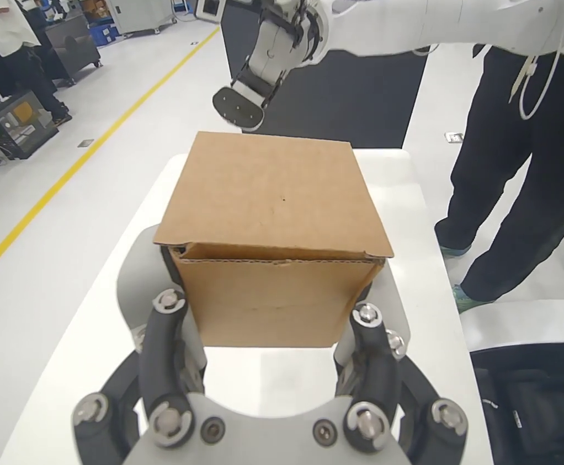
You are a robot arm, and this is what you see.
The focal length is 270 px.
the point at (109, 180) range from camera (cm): 180.0
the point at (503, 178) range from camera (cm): 78.6
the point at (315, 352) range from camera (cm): 34.8
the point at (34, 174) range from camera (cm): 194.5
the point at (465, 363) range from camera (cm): 32.0
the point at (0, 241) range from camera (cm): 147.6
